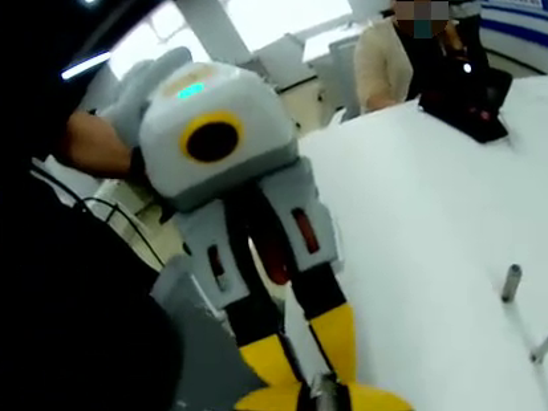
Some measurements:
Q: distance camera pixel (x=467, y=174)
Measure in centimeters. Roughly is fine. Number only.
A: 35
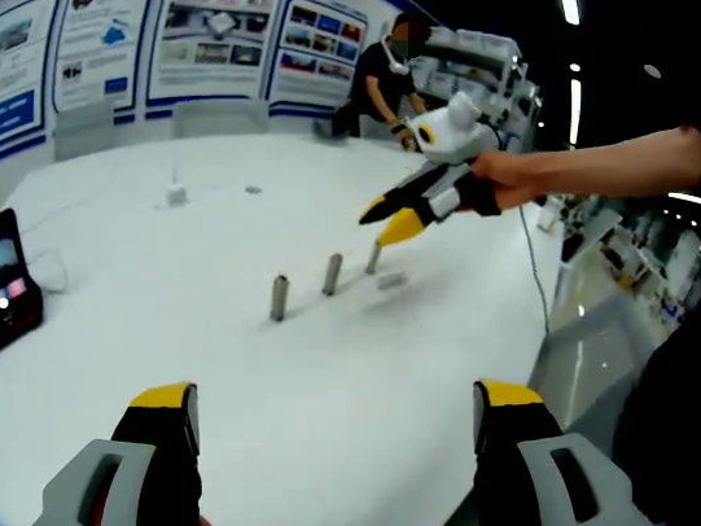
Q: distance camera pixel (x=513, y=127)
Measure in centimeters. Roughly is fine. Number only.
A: 258
